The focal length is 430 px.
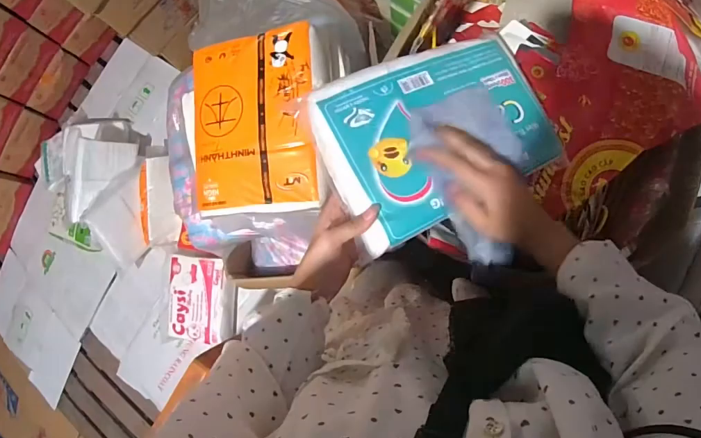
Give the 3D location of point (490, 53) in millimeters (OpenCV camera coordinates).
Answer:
(181, -223, 515)

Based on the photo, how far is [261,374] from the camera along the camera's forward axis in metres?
0.389

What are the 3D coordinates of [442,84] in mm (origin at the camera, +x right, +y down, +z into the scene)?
(108, -163, 490)

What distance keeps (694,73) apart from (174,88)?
99.8cm

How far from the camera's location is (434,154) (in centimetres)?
45.2

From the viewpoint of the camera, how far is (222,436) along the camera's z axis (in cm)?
26.7

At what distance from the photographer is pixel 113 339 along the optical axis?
1.475m

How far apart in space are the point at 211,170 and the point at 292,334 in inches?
14.19

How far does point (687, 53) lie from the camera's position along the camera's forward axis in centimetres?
44.3

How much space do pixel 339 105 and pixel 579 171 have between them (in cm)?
33.5

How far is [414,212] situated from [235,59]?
0.407m

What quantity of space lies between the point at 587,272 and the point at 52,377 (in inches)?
80.88

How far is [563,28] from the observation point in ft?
1.814

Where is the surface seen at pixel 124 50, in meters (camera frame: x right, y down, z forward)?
(-1.029, -0.777, 1.630)

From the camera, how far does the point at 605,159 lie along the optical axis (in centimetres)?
50.6

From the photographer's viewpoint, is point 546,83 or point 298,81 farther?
point 298,81

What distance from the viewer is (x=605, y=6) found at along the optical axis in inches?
18.80

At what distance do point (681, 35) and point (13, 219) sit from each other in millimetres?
2436

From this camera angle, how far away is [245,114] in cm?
64.3
